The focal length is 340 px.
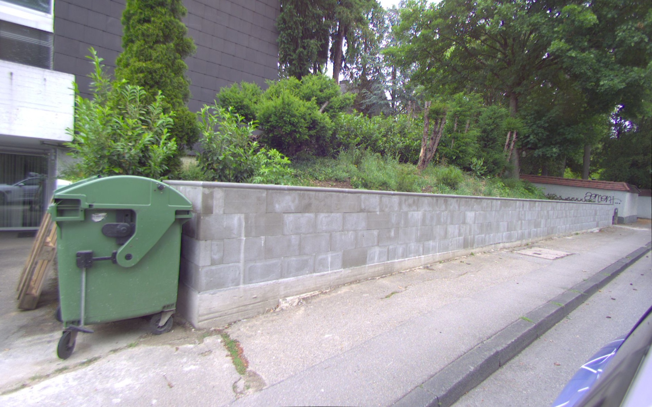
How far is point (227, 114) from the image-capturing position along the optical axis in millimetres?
5688

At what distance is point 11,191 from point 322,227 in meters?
9.03

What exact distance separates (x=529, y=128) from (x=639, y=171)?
8.15 metres

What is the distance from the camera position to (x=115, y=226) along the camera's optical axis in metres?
2.78

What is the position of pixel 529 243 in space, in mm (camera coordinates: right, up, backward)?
(5643, -1137, -9127)

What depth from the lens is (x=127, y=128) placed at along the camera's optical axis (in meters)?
4.72

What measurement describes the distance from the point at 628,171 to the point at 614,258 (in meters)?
16.1

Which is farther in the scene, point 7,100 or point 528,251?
point 528,251

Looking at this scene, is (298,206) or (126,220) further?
(298,206)

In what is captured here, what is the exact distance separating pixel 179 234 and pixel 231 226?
52 centimetres

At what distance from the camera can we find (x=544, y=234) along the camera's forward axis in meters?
10.0

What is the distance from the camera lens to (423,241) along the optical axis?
5863 millimetres

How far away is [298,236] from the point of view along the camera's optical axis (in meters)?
4.11

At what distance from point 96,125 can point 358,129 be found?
742 cm

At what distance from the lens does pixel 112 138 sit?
448 centimetres

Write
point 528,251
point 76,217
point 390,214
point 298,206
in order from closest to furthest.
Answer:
point 76,217
point 298,206
point 390,214
point 528,251

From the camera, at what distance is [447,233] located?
21.0 ft

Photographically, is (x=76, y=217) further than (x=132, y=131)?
No

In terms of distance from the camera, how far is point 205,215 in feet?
10.9

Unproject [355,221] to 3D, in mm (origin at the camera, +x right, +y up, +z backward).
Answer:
(471, -297, -4724)

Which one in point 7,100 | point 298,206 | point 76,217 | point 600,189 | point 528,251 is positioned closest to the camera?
point 76,217

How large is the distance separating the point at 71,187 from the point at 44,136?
5.54m

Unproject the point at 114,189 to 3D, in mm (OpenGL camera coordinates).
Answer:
(-1692, 80, -2750)
